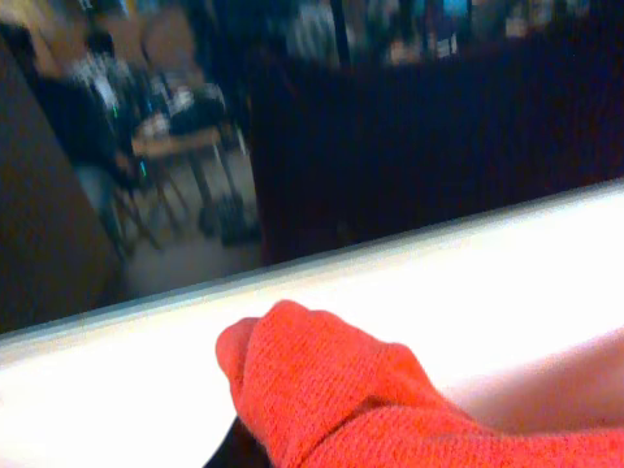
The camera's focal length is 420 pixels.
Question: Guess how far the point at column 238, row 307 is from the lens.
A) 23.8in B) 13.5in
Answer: B)

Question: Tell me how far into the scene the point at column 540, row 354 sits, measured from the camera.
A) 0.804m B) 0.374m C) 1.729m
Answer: B)

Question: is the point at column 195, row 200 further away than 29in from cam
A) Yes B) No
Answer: B)

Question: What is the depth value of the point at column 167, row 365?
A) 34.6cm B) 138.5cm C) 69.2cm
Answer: A)

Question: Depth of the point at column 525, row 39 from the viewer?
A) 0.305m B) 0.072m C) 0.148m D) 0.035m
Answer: A)

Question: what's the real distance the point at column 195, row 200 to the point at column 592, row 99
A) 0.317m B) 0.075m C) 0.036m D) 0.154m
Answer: A)

